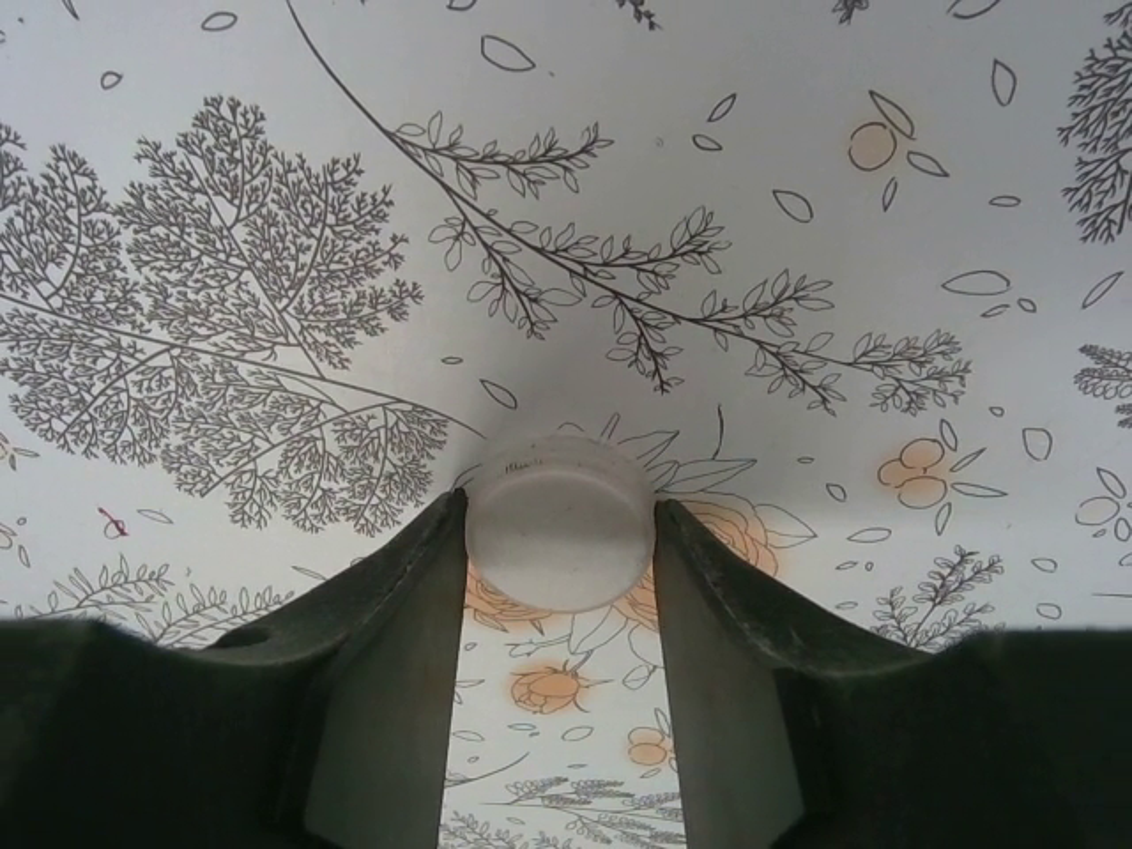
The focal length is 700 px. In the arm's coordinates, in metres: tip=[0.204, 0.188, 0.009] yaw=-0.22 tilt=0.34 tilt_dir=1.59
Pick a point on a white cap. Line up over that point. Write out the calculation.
White cap: at (559, 504)
Going straight down, the gripper lands at: (561, 511)
Error right in the image ≈ 0.001 m
Error up in the image ≈ 0.008 m
Image right, in the arm's axes = (cos(yaw), sin(yaw)) = (cos(-0.22), sin(-0.22)) = (0.976, -0.218)
Image up, in the arm's axes = (-sin(yaw), cos(yaw)) = (0.218, 0.976)
Move = error right · image right + error up · image up = 0.001 · (0.976, -0.218) + 0.008 · (0.218, 0.976) = (0.003, 0.008) m
Goal = tip + move = (0.204, 0.188) + (0.003, 0.008) = (0.207, 0.196) m
Distance to move = √(0.003² + 0.008²) = 0.009 m
Already lined up (within 0.02 m)? 0.009 < 0.02, so yes
